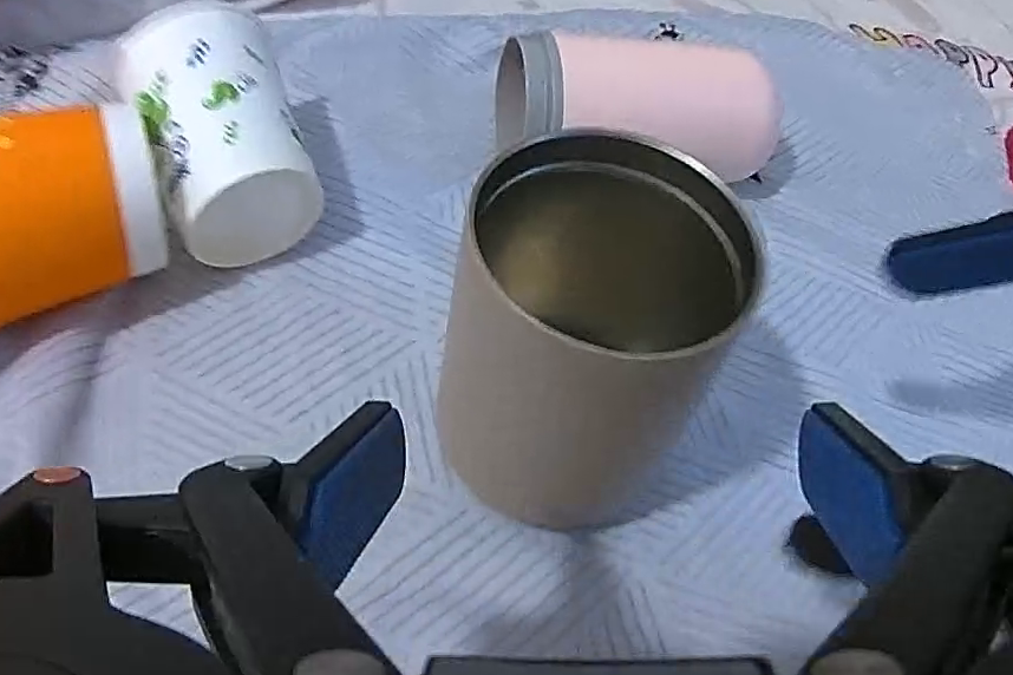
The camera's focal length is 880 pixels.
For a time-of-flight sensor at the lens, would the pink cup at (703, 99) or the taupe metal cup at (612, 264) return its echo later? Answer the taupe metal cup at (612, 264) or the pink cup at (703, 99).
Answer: The pink cup.
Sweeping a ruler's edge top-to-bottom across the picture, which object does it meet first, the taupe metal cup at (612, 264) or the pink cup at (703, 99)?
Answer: The pink cup.
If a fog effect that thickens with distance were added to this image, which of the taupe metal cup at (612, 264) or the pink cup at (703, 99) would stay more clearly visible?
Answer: The taupe metal cup.
